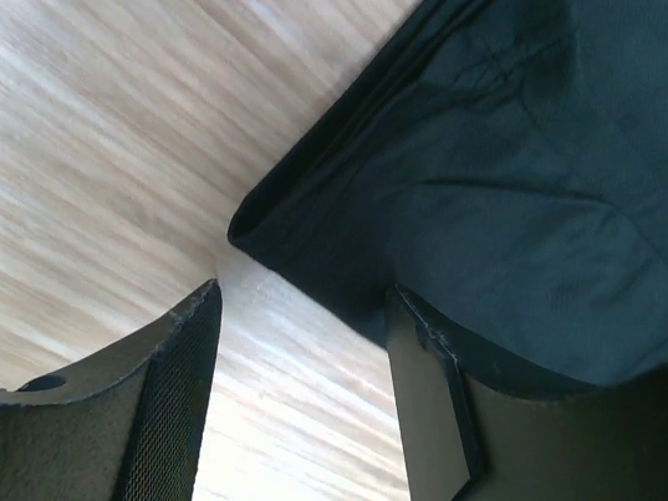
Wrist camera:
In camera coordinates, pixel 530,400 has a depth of 2.3in.
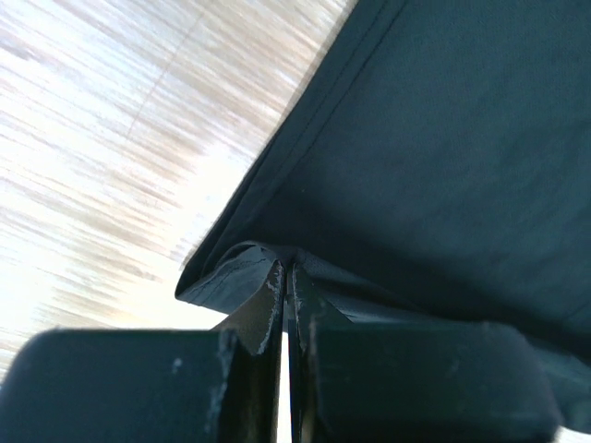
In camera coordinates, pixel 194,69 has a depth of 6.4in.
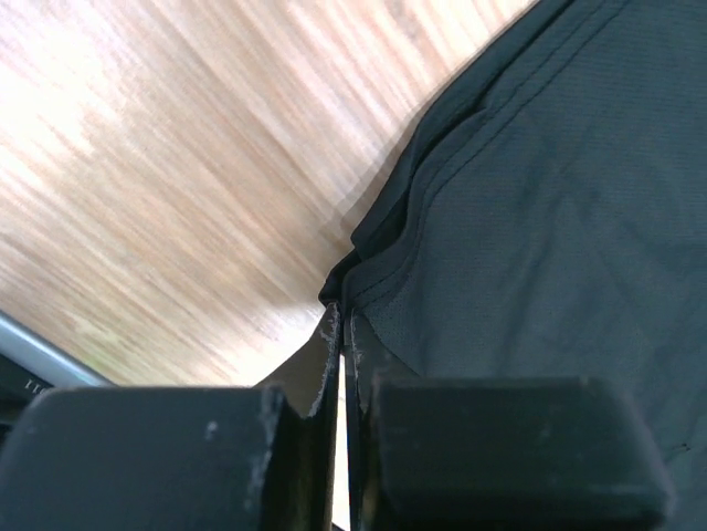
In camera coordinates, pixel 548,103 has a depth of 5.6in.
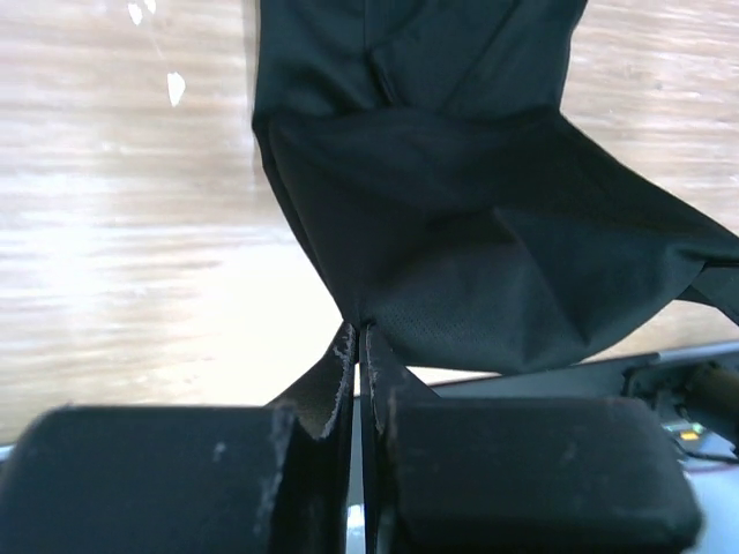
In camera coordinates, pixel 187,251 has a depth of 11.5in.
